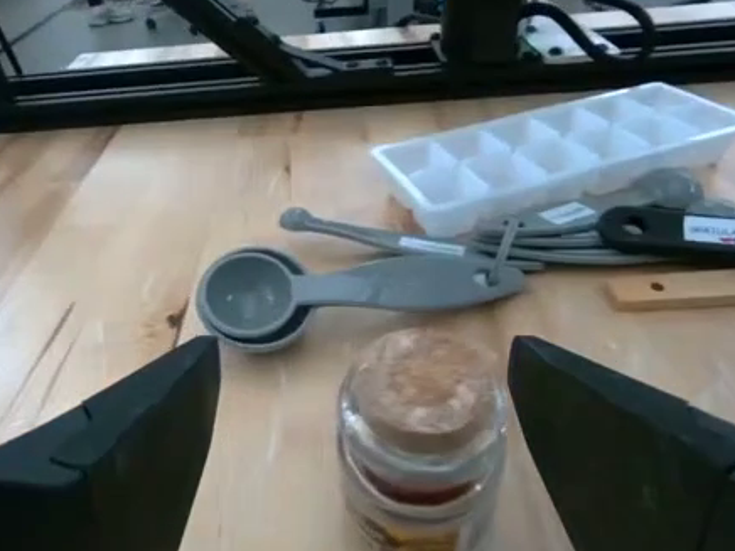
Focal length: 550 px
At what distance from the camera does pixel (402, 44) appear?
Roughly 418 millimeters from the viewpoint.
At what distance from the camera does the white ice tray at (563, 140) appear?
Roughly 281 millimeters from the viewpoint.
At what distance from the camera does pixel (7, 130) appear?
Roughly 373 millimeters from the viewpoint.
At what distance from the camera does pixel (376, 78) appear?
Roughly 370 millimeters from the viewpoint.
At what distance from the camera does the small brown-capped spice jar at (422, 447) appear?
Roughly 118 millimeters from the viewpoint.
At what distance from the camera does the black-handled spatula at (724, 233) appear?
Roughly 227 millimeters from the viewpoint.
